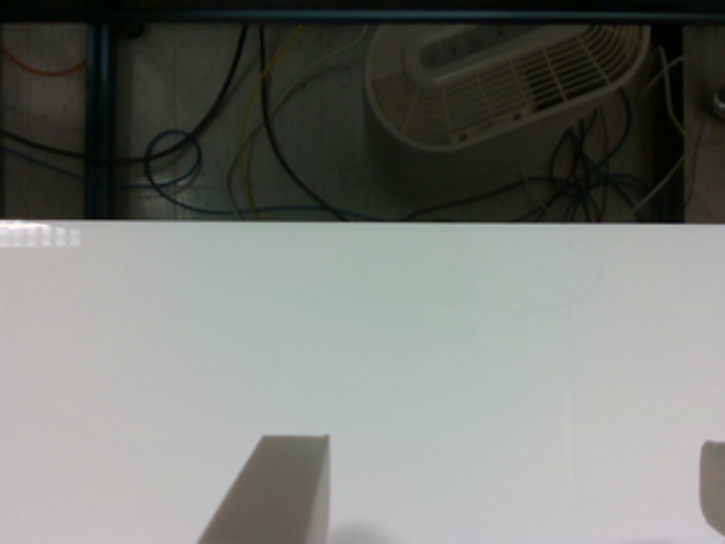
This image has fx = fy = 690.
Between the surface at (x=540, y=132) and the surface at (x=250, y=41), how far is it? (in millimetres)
684 millimetres

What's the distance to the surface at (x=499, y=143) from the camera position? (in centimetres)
102.6 centimetres

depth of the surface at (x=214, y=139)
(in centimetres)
143.9 centimetres

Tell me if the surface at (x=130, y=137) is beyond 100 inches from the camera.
Nope

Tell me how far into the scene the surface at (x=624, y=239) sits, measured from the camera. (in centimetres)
44.7 centimetres

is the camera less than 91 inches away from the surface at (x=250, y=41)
Yep

